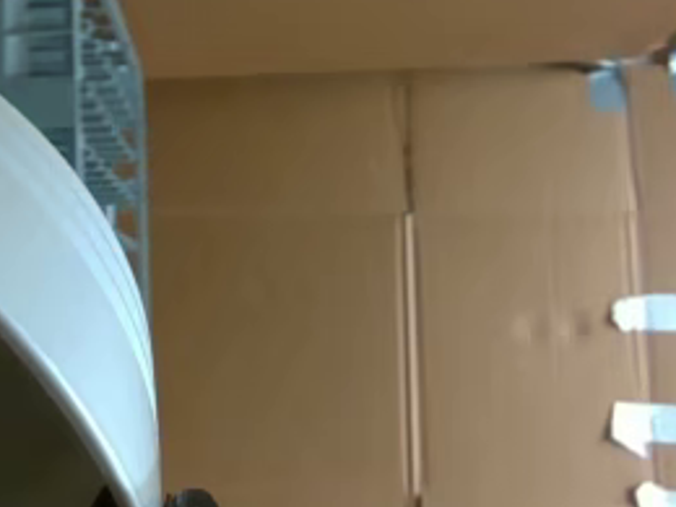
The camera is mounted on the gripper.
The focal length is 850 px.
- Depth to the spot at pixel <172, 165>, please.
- roughly 46.9 inches
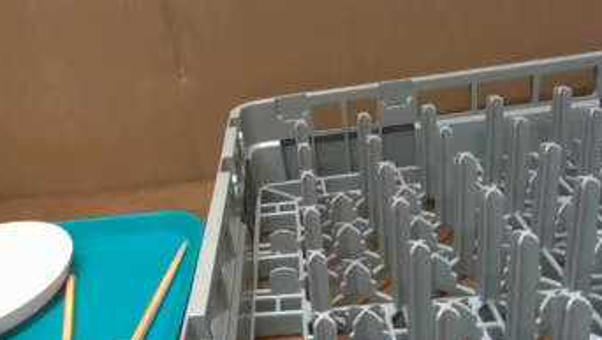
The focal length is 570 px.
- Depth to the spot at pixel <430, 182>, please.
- roughly 20.3 inches
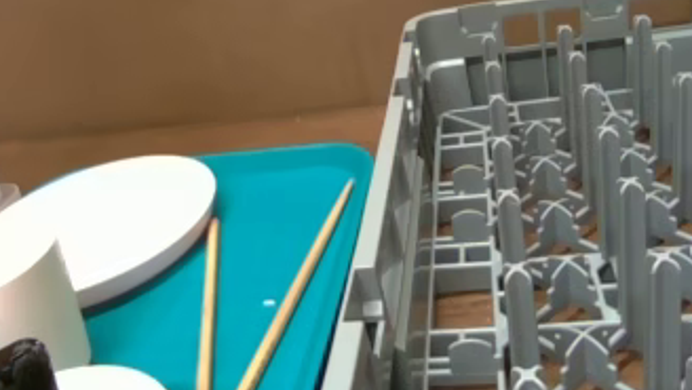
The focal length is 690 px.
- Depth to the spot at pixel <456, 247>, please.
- roughly 15.6 inches
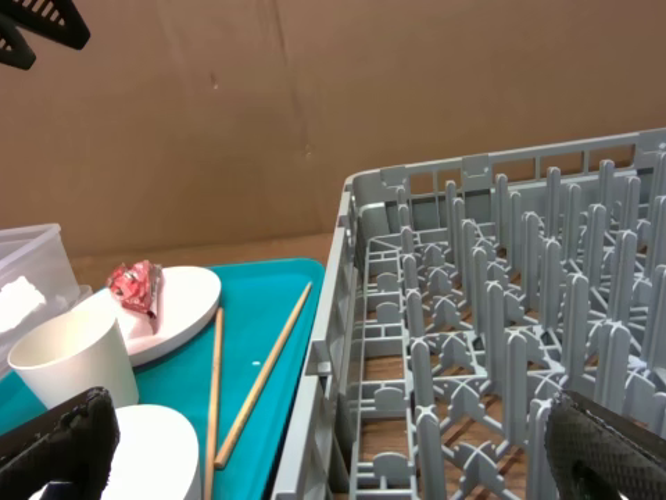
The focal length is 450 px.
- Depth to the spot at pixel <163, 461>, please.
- roughly 11.0 inches
